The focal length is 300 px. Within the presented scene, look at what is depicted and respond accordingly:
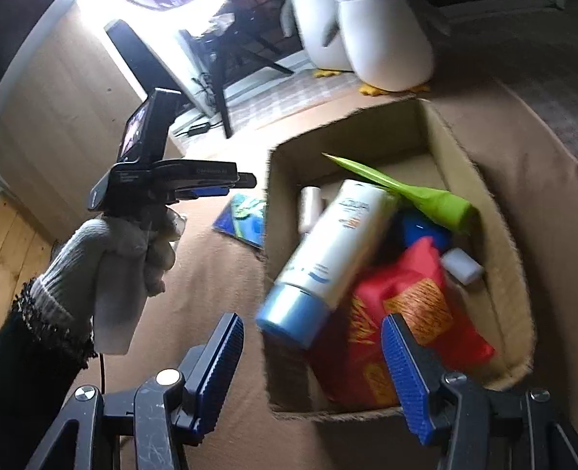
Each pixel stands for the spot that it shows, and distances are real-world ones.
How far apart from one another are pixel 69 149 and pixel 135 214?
490 mm

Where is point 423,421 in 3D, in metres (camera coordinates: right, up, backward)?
(0.034, -0.049, -0.062)

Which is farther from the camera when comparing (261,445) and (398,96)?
(398,96)

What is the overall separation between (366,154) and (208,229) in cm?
21.9

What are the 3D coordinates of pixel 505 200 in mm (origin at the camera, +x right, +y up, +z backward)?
(194, 32, -218)

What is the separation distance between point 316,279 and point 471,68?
388 mm

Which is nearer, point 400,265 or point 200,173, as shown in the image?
point 400,265

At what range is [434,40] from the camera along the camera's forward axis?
0.938 feet

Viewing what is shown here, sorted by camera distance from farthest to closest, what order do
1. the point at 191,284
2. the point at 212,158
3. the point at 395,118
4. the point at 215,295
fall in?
the point at 212,158 → the point at 191,284 → the point at 215,295 → the point at 395,118

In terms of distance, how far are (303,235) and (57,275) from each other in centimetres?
22.8

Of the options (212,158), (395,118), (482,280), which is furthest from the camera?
(212,158)

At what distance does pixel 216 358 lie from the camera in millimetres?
89

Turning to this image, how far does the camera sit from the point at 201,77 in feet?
1.70

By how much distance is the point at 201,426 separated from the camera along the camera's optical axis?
0.07 m

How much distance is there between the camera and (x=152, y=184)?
231 mm

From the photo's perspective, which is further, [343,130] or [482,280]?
[343,130]

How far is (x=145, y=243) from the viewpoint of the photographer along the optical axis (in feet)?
0.77

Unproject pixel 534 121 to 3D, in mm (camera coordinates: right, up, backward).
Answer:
(275, 133, -237)

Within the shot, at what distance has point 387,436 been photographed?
17.3cm

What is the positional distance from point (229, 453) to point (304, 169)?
29.7cm

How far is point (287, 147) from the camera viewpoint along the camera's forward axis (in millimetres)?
303

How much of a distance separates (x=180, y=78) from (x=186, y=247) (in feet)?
1.17

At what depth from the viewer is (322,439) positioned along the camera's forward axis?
19.2 cm
